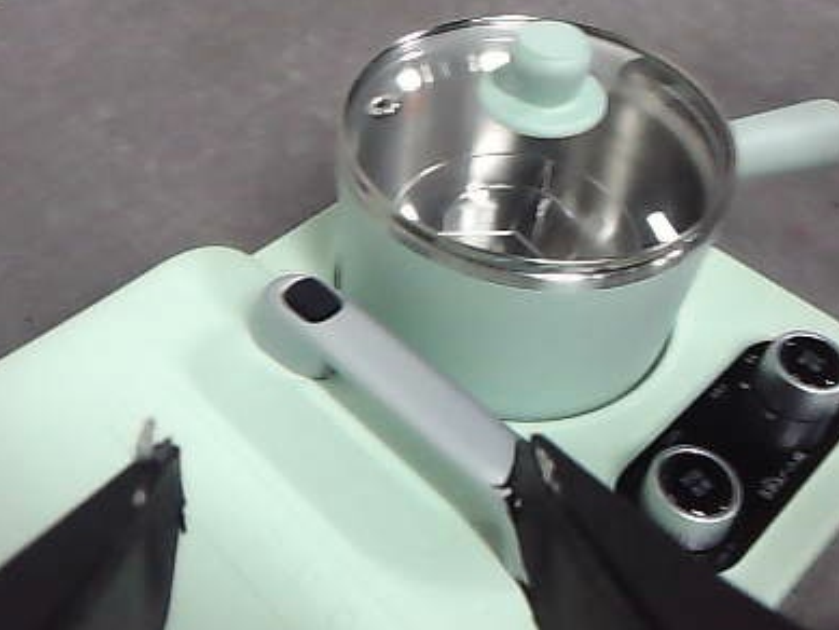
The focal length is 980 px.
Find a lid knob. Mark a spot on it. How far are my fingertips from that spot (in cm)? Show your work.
Where the fingertips would meet: pixel (358, 471), depth ≈ 12.3 cm
Lid knob: pixel (542, 96), depth ≈ 37.2 cm
Ahead = object depth - fingertip depth = 37.2 - 12.3 = 24.9 cm
Right of the fingertips ≈ 7.2 cm
Down from the fingertips ≈ -8.3 cm
Distance = sqrt(ahead^2 + right^2 + down^2) = sqrt(24.9^2 + 7.2^2 + (-8.3)^2) = 27.2 cm
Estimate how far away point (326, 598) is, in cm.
31.3
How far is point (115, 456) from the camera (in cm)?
35.0
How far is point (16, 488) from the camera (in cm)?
34.0
